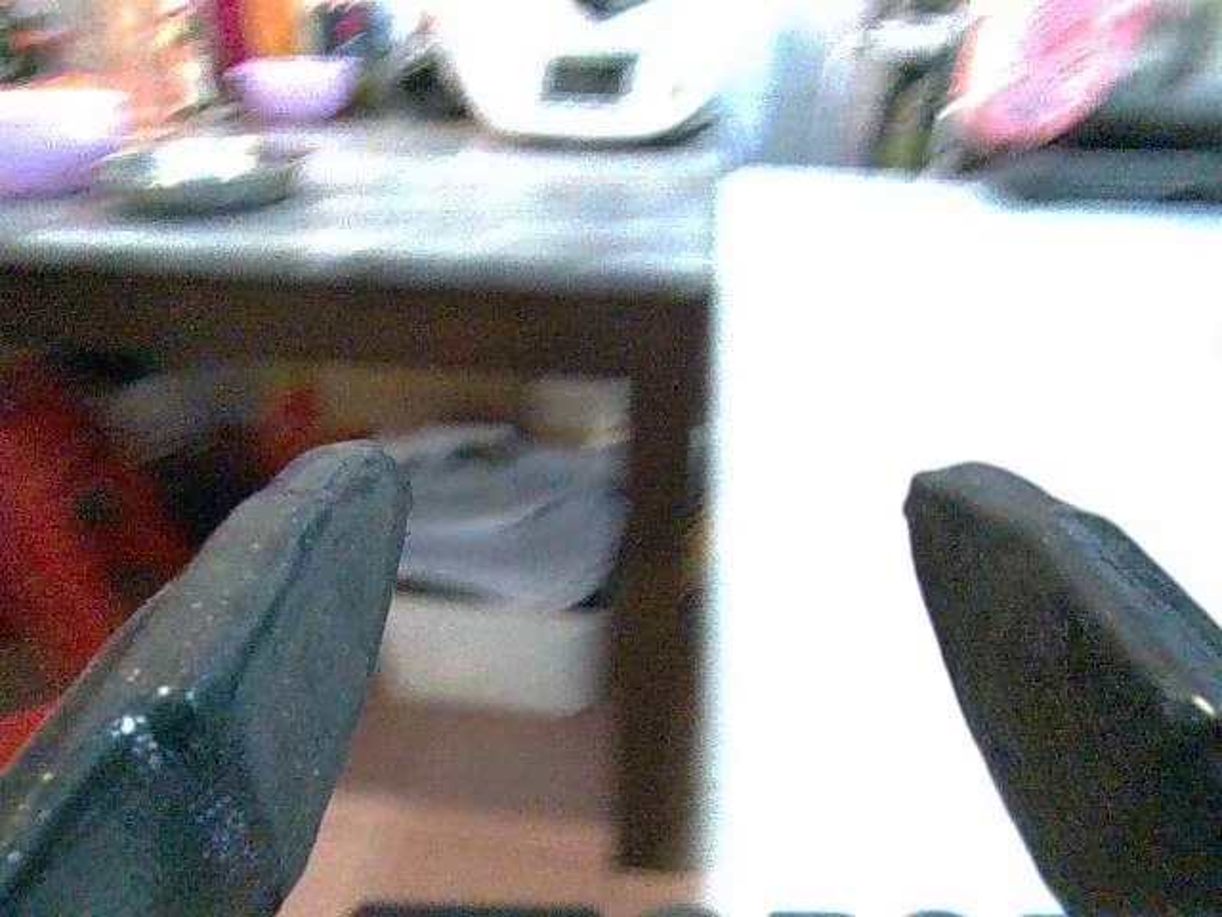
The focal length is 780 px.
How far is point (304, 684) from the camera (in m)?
0.07
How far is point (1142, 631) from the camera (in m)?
0.06
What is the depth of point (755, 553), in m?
0.21
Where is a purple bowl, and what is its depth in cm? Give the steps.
Position in the image: (281, 86)
Opposite edges: (237, 88), (354, 88)
Apparent size = 354 − 237 = 117 px
True size ≈ 13.2 cm
Depth = focal length × true size / apparent size = 780 × 13.2 / 117 = 88.0 cm
